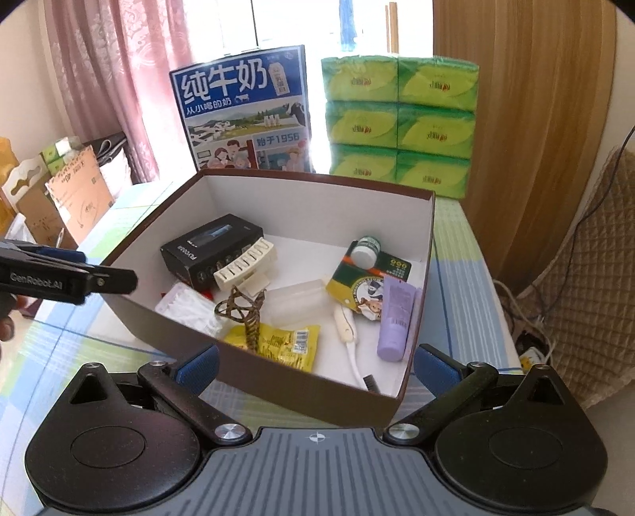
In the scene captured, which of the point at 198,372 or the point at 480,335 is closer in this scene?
the point at 198,372

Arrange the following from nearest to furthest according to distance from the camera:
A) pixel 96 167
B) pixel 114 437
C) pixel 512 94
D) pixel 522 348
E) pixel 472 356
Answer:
1. pixel 114 437
2. pixel 472 356
3. pixel 512 94
4. pixel 522 348
5. pixel 96 167

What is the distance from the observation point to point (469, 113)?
15.32 inches

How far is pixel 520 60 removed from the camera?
1.236 feet

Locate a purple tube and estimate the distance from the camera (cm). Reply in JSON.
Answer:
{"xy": [397, 322], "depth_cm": 31.3}

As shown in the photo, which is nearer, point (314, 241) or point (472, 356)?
point (472, 356)

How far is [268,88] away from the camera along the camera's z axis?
1.388ft

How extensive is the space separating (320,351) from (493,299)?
242 millimetres

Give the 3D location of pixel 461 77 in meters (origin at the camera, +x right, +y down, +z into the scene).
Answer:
(0.231, -0.313, 0.355)

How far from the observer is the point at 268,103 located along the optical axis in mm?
443

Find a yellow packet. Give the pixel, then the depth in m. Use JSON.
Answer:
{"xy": [286, 341], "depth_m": 0.327}

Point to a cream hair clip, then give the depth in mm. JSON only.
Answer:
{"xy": [246, 268], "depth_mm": 368}

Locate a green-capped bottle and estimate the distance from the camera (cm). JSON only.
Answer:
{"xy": [367, 250], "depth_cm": 37.3}

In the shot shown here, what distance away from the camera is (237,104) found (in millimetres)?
434

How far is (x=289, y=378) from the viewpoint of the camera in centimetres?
20.6

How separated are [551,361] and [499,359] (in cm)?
47.2

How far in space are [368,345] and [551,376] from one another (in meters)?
0.265

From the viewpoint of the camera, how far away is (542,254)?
2.394 feet

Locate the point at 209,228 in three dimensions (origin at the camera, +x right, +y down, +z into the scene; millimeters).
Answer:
(-157, -67, 414)

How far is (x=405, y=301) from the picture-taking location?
0.342 metres

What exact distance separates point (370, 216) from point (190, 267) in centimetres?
23.8

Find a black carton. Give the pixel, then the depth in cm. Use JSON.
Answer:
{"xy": [206, 248], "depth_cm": 37.4}
